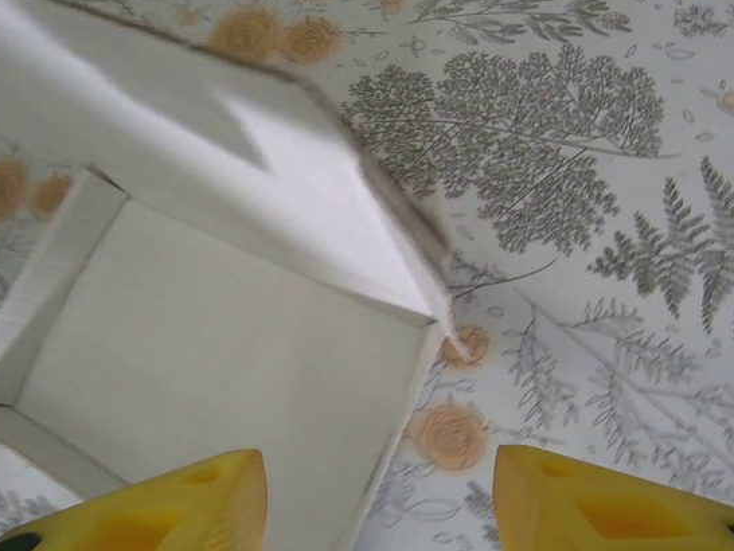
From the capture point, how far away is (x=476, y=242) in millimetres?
241

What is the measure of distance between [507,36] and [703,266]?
144 millimetres

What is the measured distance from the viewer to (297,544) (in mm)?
228

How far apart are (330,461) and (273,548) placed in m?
0.045

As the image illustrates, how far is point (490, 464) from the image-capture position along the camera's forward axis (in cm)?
21.8

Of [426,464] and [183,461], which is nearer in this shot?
[426,464]

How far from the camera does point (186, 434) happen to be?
25.2 cm

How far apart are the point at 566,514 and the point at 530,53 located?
244 mm

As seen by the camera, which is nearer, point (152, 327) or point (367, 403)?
point (367, 403)

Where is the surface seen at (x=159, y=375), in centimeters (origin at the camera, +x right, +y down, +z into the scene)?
(-10.4, 5.0, 26.3)

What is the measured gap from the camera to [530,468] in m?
0.079

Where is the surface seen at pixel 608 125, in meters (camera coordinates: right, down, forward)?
(0.112, -0.069, 0.240)

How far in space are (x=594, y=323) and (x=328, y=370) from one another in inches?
4.68

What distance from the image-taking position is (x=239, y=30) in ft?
0.996

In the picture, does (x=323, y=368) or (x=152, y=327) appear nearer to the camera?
(x=323, y=368)

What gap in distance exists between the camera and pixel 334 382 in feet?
0.791

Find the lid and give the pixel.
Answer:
[182, 125]

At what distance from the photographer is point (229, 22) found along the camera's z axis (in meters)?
0.307
